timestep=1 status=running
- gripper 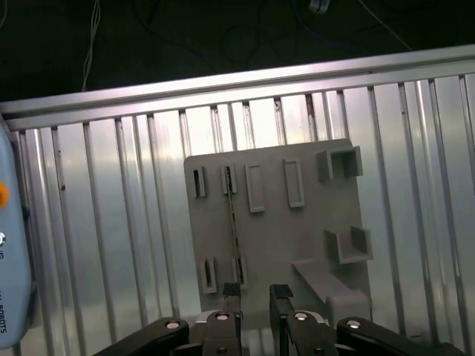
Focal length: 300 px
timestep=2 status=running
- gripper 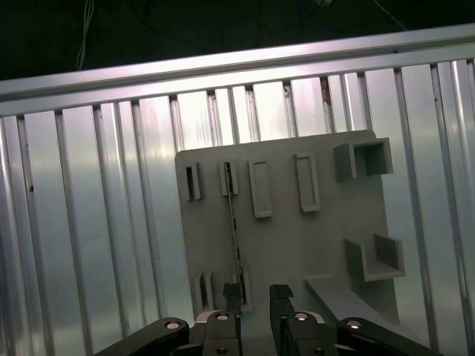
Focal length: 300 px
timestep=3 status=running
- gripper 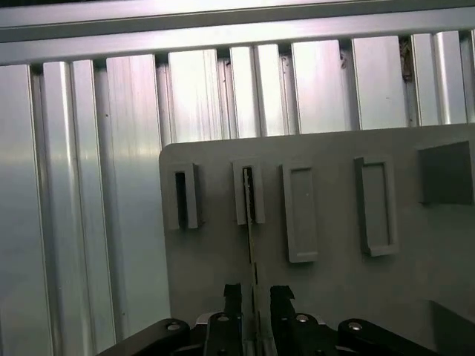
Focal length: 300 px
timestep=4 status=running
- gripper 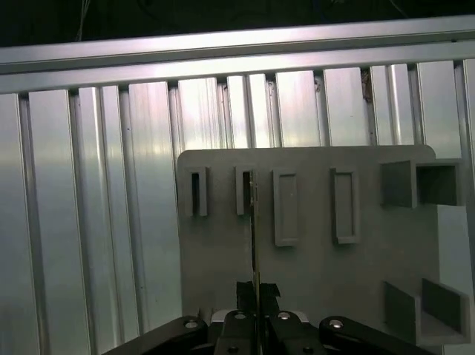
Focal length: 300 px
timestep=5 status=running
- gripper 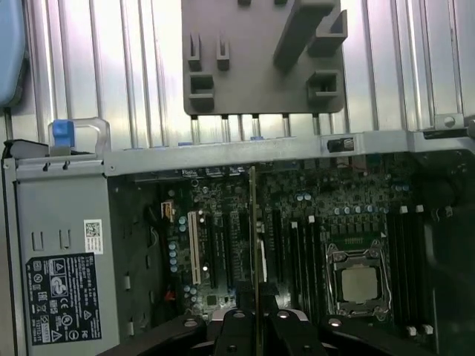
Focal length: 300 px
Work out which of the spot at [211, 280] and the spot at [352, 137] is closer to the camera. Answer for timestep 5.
the spot at [352, 137]
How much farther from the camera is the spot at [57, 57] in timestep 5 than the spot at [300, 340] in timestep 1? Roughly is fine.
276 millimeters
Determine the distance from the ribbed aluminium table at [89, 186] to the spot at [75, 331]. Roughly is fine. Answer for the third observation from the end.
92 millimeters
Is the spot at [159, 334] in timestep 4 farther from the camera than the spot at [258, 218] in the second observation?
no
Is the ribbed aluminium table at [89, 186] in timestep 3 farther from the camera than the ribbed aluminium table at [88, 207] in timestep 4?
no
